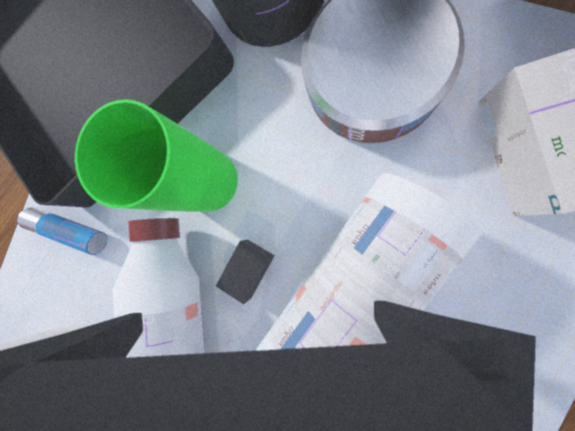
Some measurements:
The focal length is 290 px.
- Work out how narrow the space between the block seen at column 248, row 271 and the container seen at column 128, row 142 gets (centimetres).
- Roughly 2.8 centimeters.
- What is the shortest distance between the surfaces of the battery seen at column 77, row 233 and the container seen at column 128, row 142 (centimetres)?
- Roughly 6.6 centimeters.
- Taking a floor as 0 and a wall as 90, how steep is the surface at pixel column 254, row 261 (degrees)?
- Roughly 0°.
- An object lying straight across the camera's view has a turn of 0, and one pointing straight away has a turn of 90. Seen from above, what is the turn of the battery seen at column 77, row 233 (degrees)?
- Roughly 17°.
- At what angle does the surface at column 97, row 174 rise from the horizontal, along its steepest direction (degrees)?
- Roughly 90°.
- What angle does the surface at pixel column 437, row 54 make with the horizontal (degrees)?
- Roughly 0°.
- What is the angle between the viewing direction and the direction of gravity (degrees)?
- Roughly 12°.
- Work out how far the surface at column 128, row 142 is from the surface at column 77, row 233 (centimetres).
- Roughly 9.9 centimeters.
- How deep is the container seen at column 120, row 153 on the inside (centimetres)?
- Roughly 8.1 centimeters.
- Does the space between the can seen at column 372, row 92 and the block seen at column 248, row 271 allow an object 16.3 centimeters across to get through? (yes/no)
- No.
